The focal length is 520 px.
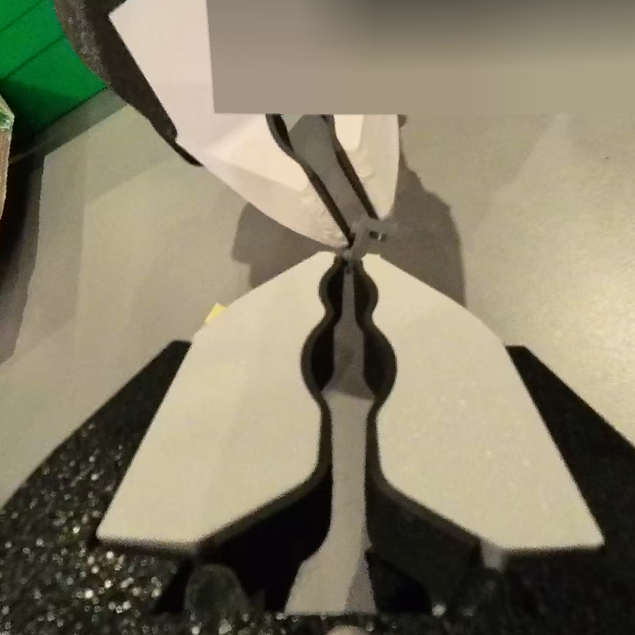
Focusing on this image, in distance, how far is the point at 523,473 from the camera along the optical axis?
0.072 metres

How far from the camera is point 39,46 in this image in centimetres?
40.3

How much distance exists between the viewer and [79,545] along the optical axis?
0.217ft

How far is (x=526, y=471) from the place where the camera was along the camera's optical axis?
0.237 ft

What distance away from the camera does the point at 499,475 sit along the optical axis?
0.072 m

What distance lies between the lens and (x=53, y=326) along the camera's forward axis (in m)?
0.326

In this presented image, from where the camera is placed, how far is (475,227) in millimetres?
201

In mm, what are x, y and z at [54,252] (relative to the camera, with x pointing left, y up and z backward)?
(179, 46, -367)

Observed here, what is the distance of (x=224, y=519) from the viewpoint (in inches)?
2.67

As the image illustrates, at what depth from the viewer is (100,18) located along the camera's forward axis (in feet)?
0.484
